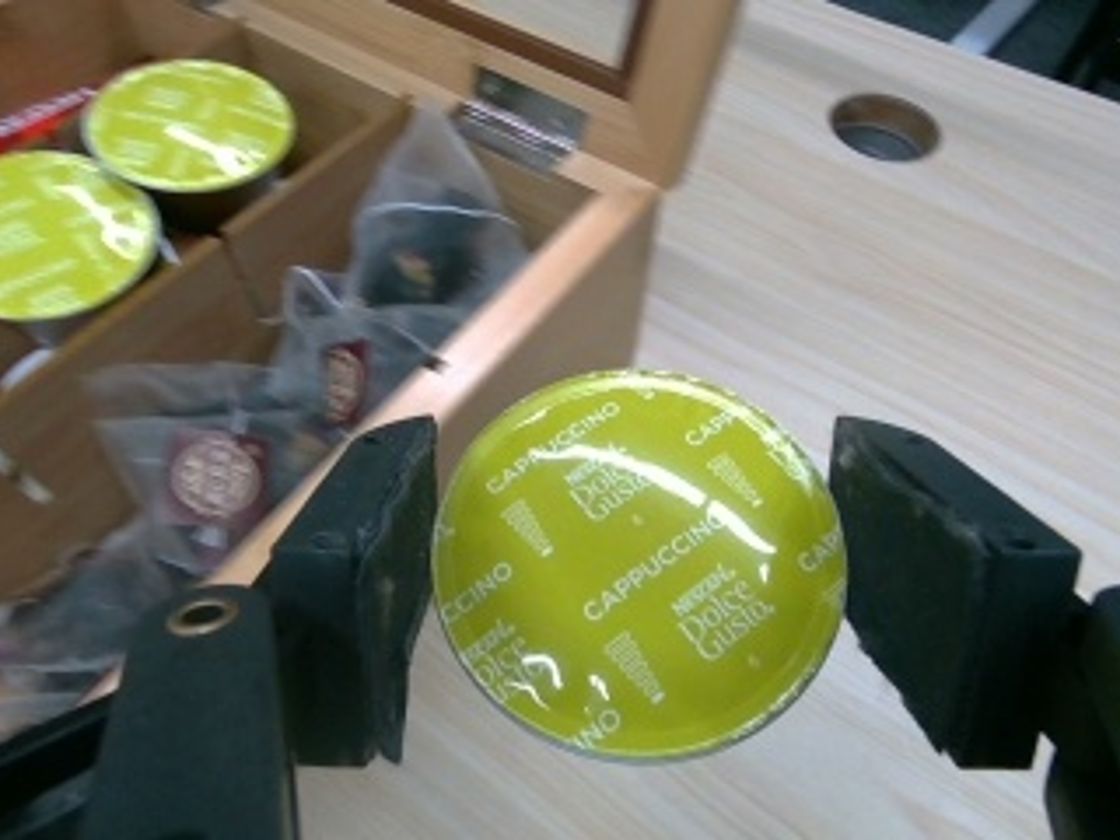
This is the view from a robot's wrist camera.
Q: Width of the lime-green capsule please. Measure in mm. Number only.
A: 48
